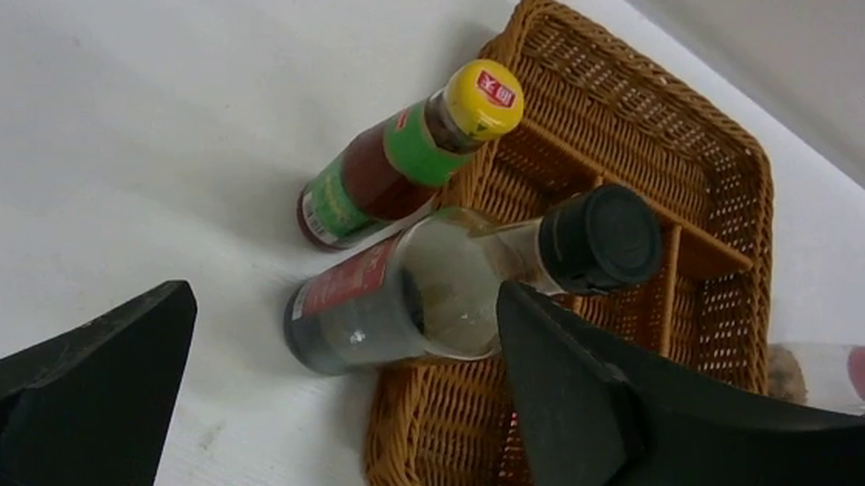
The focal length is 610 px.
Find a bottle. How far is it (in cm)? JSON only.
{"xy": [396, 165], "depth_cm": 29.2}
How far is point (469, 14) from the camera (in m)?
0.518
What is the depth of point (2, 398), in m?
0.076
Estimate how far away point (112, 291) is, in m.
0.348
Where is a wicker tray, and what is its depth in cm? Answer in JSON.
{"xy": [611, 118], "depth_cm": 54.2}
